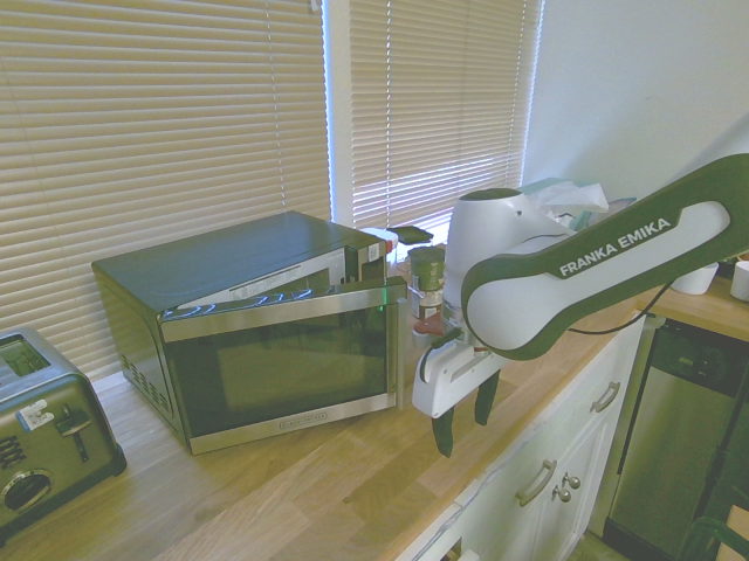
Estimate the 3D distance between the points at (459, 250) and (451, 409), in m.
0.204
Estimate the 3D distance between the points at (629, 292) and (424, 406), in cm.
27.0
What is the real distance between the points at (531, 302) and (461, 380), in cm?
20.4
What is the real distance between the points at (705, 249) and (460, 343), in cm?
28.2
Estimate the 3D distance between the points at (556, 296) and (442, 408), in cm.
22.9
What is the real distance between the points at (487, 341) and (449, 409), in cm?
18.6
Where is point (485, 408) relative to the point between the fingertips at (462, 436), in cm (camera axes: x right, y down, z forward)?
3.3, -3.7, 1.0
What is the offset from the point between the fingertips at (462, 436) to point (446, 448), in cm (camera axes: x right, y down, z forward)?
-3.0, 0.1, -4.4
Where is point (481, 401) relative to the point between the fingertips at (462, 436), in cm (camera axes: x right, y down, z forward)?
2.9, -4.6, 1.1
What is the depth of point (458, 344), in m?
0.558
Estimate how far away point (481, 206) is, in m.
0.492
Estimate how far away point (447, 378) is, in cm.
53.7
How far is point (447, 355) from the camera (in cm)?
53.5
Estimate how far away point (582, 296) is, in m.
0.370
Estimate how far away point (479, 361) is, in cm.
58.7
